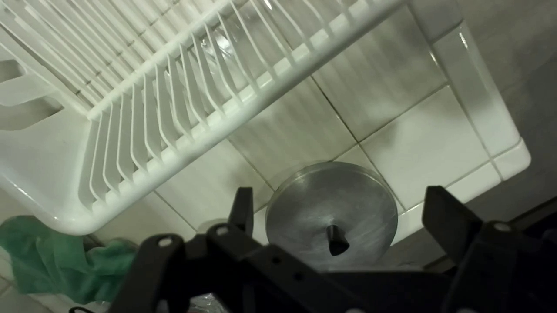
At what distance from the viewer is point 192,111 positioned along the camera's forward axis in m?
0.25

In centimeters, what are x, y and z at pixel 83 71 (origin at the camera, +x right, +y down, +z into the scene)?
(-19.3, -8.5, 31.3)

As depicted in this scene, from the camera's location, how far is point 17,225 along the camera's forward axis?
38.4 centimetres

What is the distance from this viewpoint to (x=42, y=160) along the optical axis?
26.1 cm

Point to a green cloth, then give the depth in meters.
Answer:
(65, 257), 0.373 meters

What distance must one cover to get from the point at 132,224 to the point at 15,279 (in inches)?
6.82

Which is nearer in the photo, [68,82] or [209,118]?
[209,118]

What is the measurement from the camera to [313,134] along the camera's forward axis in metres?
0.35

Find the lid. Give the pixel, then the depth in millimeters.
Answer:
(304, 213), 358 millimeters

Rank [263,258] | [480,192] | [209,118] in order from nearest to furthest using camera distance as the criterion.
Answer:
1. [263,258]
2. [209,118]
3. [480,192]

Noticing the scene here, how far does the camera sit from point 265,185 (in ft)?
1.22

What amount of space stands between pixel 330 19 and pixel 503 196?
162.9 centimetres

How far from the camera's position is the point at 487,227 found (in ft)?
0.38

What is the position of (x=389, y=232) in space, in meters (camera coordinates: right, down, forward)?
(0.125, 0.085, 0.368)

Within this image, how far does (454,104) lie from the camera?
0.34 m

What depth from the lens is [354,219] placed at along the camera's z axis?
1.176 ft

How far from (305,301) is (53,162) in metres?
0.28

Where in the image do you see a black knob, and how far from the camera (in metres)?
(337, 244), 0.333 metres

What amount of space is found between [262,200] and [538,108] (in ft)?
4.66

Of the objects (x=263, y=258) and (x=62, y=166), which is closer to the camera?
(x=263, y=258)
